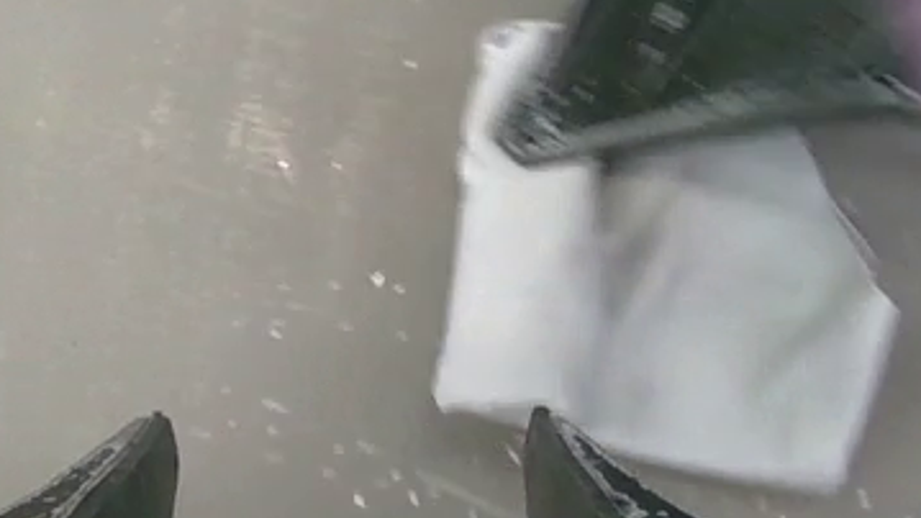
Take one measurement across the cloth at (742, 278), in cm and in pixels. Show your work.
Real span ≈ 12.0 cm
Edge pixels: (459, 208), (895, 317)
Span in the image = sqrt((895 - 459)^2 + (317 - 208)^2) = 449 px
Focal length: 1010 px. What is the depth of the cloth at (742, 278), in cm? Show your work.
Distance from the camera = focal length * real span / span in the image = 1010 * 12.0 / 449 = 27.0 cm
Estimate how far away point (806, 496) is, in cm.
26.4
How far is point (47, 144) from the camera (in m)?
0.251
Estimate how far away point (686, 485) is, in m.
0.262
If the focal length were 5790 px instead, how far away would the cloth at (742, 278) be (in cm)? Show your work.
Distance from the camera = focal length * real span / span in the image = 5790 * 12.0 / 449 = 154.7 cm
